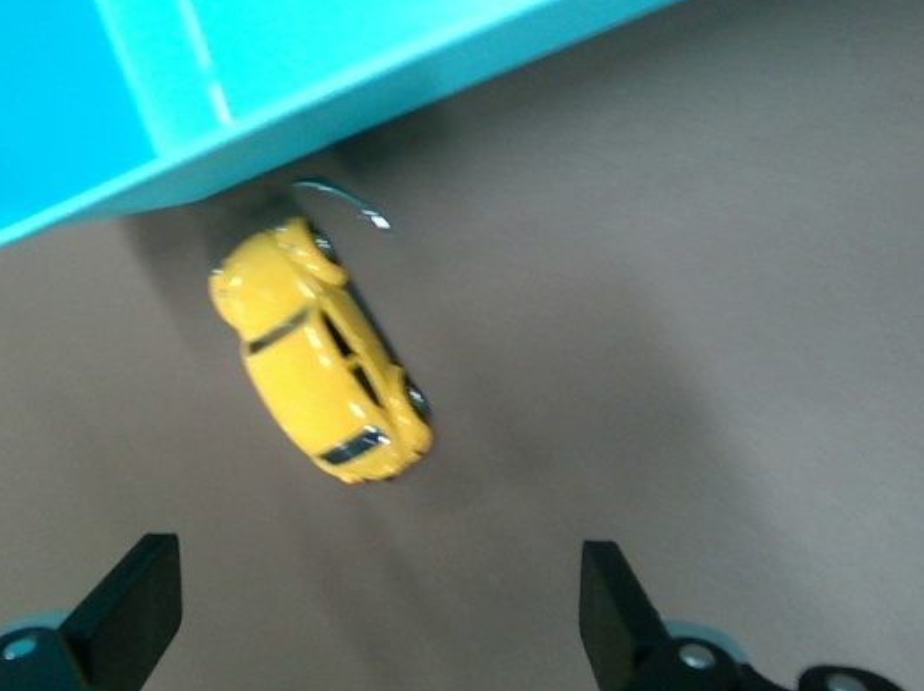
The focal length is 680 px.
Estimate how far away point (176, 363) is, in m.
0.30
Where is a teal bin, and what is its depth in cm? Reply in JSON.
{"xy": [99, 53], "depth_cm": 26.4}
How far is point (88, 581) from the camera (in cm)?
32.5
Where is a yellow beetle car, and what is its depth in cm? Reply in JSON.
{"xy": [322, 370], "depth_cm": 24.9}
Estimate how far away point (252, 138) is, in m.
0.18
